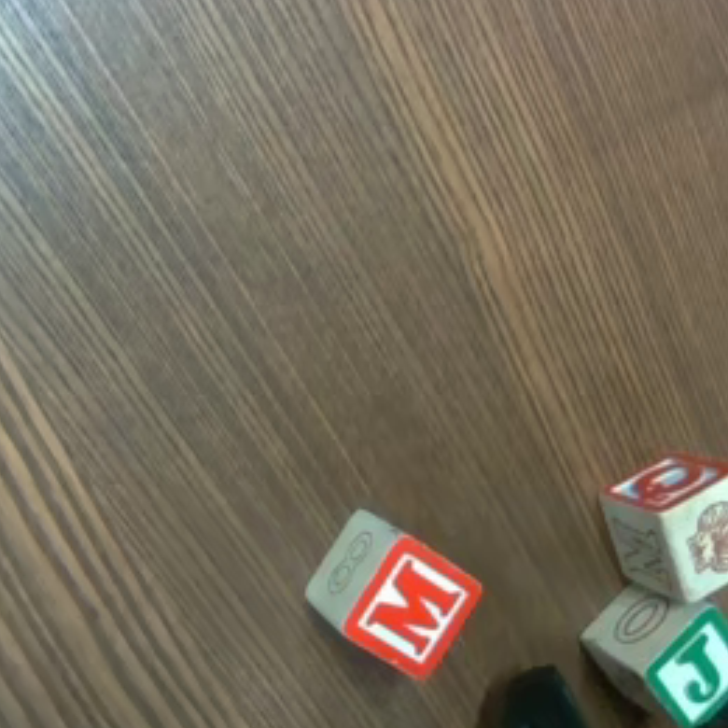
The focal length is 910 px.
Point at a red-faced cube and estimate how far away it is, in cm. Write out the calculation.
Pixel: (393, 595)
Endpoints: (329, 555), (454, 635)
Apparent size = √((454 − 329)² + (635 − 555)²) = 148 px
True size ≈ 3.9 cm
Distance = focal length × true size / apparent size = 910 × 3.9 / 148 = 24.0 cm
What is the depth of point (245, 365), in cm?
24.6
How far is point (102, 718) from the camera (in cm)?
25.1
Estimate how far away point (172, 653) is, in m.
0.253
